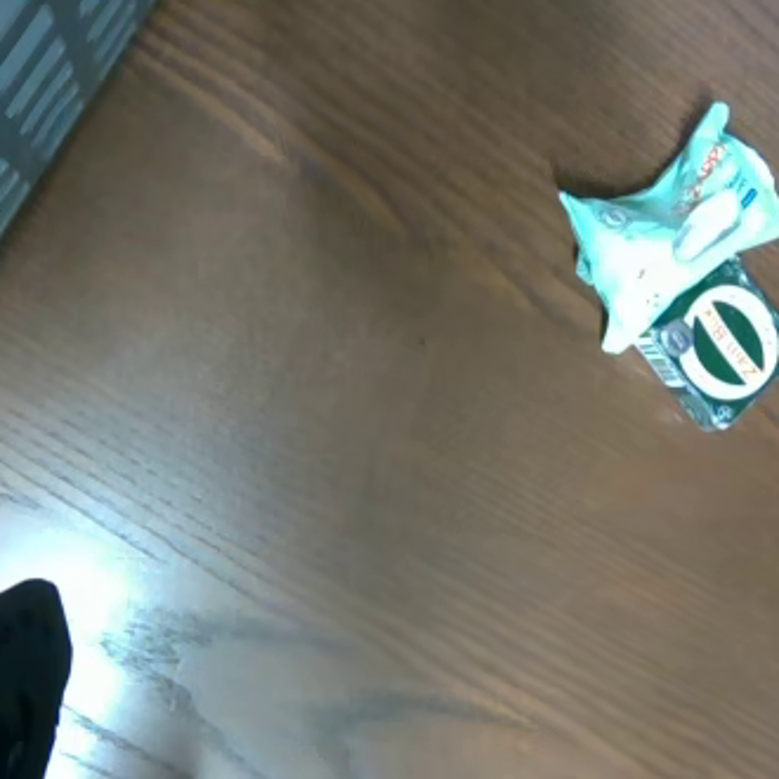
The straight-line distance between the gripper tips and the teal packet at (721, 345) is 0.318 m.
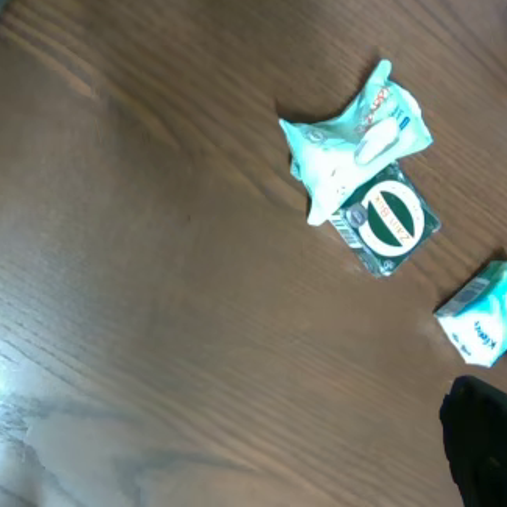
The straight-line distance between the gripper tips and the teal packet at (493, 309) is 0.377 m.
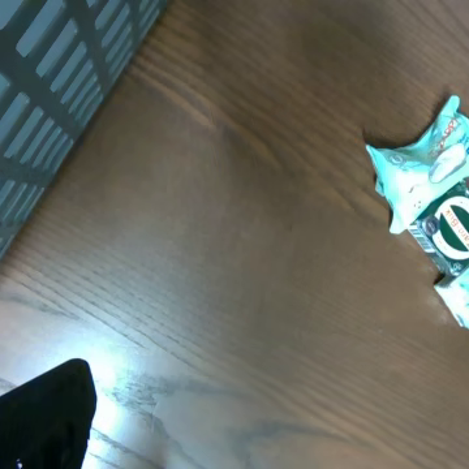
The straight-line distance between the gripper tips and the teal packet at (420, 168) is 0.290 m.
